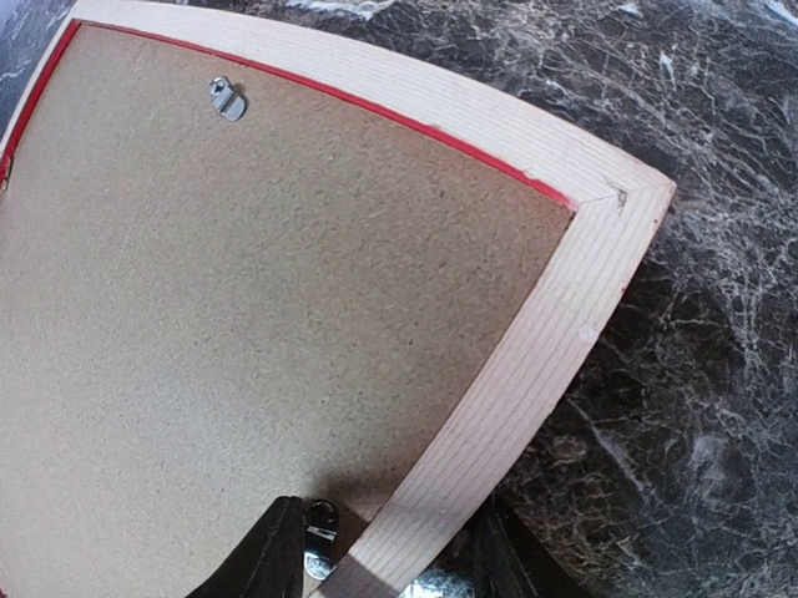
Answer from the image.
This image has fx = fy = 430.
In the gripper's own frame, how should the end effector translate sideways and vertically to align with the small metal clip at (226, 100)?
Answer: left 0.054 m, then up 0.093 m
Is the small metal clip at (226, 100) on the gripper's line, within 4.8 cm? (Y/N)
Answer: N
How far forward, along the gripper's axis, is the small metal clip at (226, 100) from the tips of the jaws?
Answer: 0.077 m
